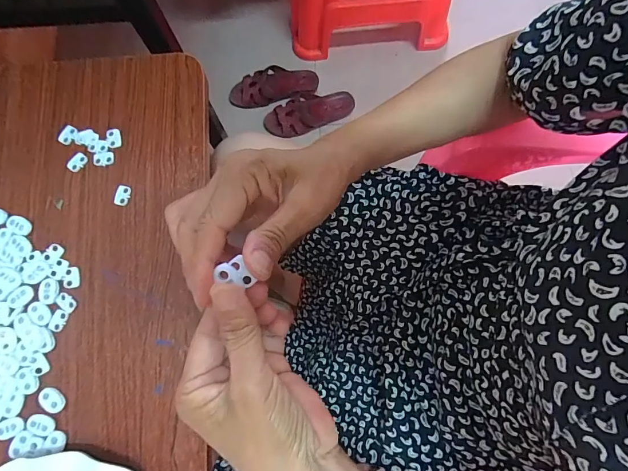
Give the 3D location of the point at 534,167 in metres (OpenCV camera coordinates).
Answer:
(0.261, -0.079, 0.438)

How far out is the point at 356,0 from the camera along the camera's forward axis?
0.848 meters

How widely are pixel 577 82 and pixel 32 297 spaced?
463mm

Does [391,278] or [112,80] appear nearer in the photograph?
[112,80]

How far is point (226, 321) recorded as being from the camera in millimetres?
203

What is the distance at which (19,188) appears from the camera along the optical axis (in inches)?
14.14

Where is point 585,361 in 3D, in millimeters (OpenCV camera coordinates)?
(152, 70, 202)

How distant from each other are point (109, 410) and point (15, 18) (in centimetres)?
45.9

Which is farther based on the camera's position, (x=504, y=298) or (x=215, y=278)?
(x=504, y=298)

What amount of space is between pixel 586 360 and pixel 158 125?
39.0 cm

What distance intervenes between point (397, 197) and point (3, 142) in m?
0.410

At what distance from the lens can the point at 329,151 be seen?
26.3cm

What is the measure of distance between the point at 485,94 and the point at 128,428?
0.419 metres

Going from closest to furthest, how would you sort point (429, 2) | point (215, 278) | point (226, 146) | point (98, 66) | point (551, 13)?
point (215, 278) → point (551, 13) → point (98, 66) → point (226, 146) → point (429, 2)

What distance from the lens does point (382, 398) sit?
438mm

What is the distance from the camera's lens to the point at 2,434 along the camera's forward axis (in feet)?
1.007

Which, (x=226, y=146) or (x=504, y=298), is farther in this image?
(x=226, y=146)

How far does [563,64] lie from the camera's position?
0.251 m

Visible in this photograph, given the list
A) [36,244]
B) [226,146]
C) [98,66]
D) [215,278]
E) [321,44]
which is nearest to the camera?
[215,278]

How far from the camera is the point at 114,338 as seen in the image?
327mm

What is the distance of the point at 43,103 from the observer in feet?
1.220

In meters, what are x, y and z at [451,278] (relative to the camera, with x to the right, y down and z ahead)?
(0.148, 0.047, 0.395)

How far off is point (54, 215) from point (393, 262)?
1.163ft
